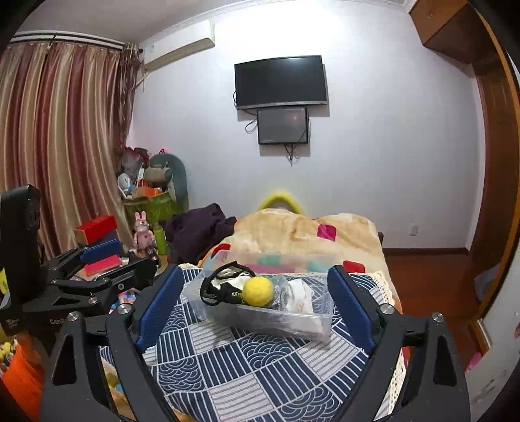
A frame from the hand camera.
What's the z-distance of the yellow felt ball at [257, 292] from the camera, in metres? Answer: Maybe 0.282 m.
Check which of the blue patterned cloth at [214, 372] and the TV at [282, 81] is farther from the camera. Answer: That's the TV.
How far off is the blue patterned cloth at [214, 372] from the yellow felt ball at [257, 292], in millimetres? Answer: Roughly 151 mm.
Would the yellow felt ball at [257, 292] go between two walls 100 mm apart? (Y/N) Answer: Y
